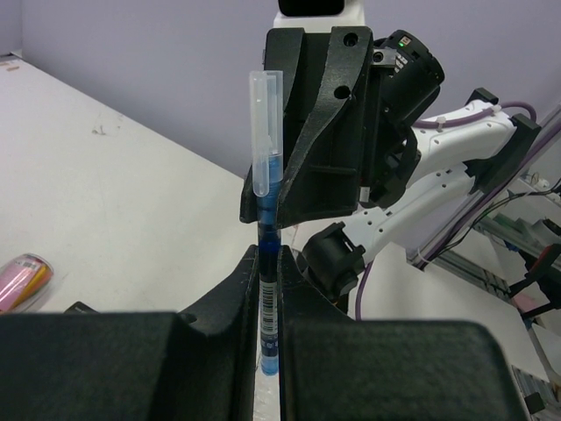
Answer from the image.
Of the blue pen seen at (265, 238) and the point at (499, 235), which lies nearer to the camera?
blue pen seen at (265, 238)
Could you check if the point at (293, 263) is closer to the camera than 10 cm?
No.
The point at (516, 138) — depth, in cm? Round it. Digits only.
42
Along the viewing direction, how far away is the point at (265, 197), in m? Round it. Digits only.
0.13
